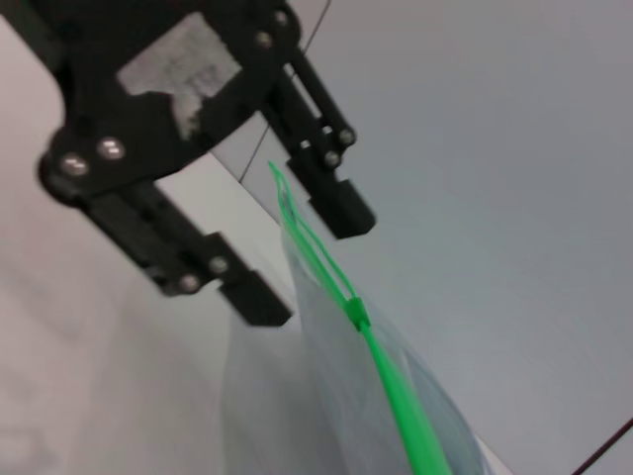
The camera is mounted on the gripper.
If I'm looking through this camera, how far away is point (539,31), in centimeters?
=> Around 42.1 cm.
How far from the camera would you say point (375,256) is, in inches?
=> Depth: 21.0 in.
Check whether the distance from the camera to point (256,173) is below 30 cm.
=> no
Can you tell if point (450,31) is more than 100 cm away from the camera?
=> no
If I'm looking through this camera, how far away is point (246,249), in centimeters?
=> 51.3 cm, roughly.
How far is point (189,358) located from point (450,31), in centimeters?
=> Just about 31.5 cm.
